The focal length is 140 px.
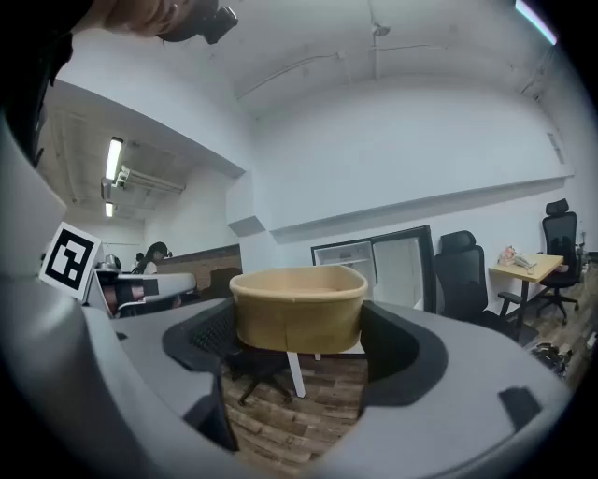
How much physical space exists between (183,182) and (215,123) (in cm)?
219.2

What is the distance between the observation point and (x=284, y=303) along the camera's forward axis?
68 mm

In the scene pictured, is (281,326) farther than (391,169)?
No

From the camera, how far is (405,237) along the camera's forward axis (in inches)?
19.79

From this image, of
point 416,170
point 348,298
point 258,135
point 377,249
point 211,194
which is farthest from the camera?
point 211,194

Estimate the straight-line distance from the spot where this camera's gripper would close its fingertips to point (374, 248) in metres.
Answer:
0.78

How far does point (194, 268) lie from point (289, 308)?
2897 millimetres

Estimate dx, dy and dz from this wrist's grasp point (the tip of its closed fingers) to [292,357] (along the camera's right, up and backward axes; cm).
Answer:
(-4.1, -84.3, -74.3)

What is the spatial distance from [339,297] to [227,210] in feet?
5.30

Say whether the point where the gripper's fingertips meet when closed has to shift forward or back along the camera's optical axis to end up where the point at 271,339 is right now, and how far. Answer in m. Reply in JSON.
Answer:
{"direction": "back", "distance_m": 0.036}

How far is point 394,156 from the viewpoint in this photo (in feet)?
3.29

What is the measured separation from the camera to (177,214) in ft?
7.89

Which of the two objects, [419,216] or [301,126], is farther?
[301,126]

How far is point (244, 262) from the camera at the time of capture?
149.0cm

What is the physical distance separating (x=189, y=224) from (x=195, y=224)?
0.26 meters

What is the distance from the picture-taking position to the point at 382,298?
2.265 feet

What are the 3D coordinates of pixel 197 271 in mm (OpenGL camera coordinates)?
(-1812, -635, -2155)

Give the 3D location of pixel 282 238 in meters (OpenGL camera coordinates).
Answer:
(-0.184, -0.021, -1.530)

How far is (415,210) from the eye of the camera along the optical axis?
1.05 meters

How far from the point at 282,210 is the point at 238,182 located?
22.74 inches

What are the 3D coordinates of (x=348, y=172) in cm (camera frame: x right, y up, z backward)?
(43.1, 56.4, -115.5)

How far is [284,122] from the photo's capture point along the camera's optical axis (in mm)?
1447

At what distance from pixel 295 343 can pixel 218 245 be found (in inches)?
81.09

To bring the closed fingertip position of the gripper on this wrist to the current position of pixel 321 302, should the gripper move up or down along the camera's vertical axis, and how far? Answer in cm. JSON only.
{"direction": "up", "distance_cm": 2.0}

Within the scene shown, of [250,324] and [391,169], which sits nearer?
[250,324]

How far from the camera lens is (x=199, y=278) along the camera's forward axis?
6.995 ft

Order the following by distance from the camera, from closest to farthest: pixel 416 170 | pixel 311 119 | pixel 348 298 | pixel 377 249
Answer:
pixel 348 298 → pixel 377 249 → pixel 416 170 → pixel 311 119
